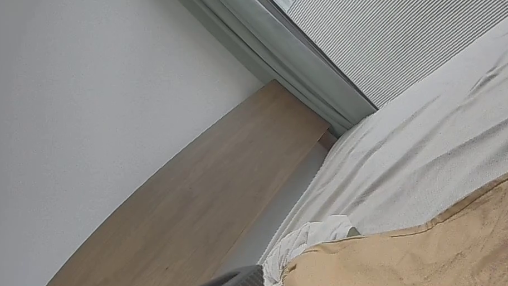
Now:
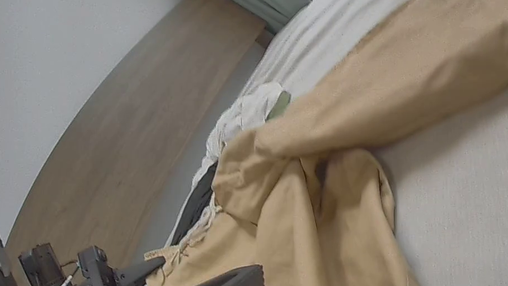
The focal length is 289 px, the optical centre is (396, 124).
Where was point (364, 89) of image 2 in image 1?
out of view
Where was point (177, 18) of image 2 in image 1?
[245, 112]
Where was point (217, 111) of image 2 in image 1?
[274, 214]
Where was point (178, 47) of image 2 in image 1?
[243, 142]
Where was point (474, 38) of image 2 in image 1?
out of view
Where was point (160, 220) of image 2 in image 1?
out of view
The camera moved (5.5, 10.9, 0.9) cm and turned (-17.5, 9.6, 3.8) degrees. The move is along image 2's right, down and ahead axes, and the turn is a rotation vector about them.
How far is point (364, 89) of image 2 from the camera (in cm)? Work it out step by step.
In image 1: out of view, so can't triangulate
Estimated depth ≈ 23.0 cm
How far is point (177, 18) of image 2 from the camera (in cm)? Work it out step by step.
In image 1: (245, 112)
Lens distortion: too large to triangulate
Estimated depth ≈ 102.6 cm
